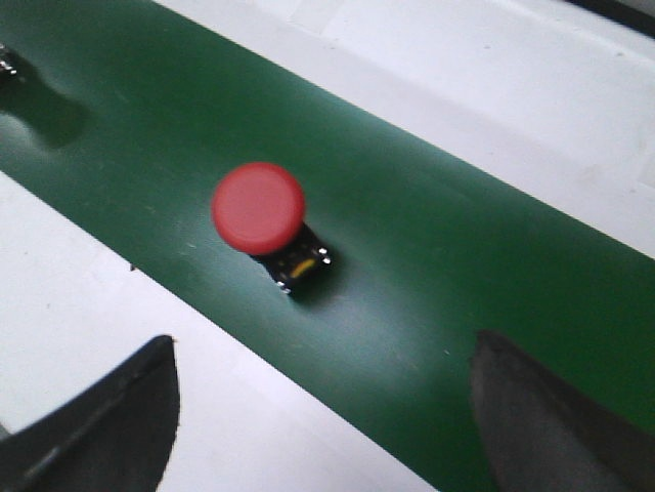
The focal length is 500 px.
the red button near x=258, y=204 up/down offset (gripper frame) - up: 1.1 cm
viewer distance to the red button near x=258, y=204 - 20.2 cm
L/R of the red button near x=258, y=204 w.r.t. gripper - left
